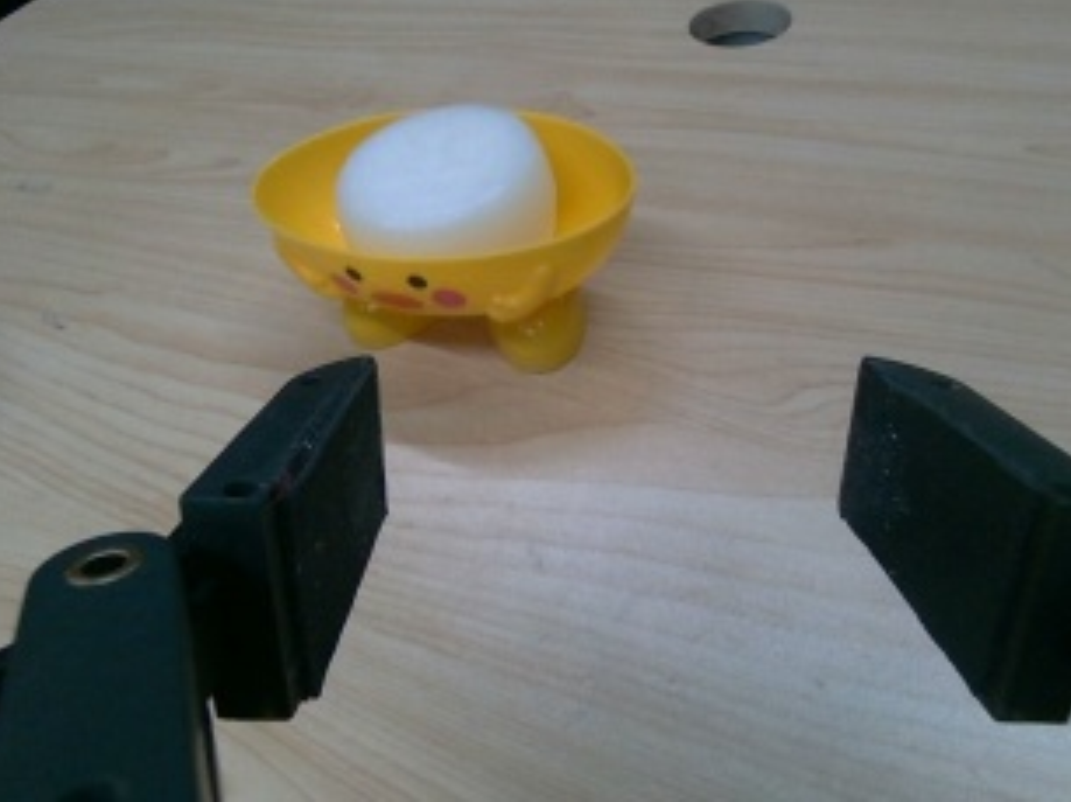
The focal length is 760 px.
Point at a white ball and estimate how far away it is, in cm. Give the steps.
Position in the image: (446, 194)
Edges: (336, 189), (552, 173)
Apparent size = sqrt((552 - 336)^2 + (189 - 173)^2) = 217 px
True size: about 6.4 cm
Distance from the camera = focal length * true size / apparent size = 760 * 6.4 / 217 = 22.4 cm
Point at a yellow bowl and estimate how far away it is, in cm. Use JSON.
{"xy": [509, 285], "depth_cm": 21.3}
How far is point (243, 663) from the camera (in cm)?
7.1
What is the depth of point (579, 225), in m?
0.24
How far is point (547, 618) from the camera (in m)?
0.20
